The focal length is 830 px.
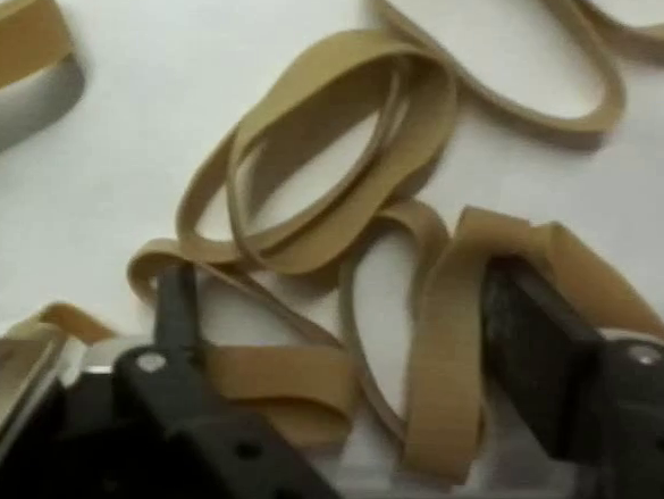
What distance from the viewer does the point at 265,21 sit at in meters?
0.16

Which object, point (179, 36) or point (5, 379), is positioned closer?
point (5, 379)

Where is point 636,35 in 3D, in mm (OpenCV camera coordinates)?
(53, -38, 156)

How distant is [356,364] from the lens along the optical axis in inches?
6.74

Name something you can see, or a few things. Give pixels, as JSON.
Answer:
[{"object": "upright band", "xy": [443, 368]}, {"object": "flat-sided band", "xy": [282, 368]}]

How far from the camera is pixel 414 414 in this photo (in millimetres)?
159

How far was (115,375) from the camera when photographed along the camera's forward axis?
4.67 inches

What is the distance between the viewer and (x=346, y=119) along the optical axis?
161 mm

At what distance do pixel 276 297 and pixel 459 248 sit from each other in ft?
0.12

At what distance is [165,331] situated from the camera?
13.5 cm

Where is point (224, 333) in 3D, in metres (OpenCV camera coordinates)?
(-0.023, 0.018, 0.173)

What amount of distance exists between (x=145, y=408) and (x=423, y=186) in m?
0.08

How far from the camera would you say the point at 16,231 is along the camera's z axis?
0.560 feet

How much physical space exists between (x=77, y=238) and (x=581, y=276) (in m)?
0.10

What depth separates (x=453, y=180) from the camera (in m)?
0.16

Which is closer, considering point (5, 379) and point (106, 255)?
point (5, 379)
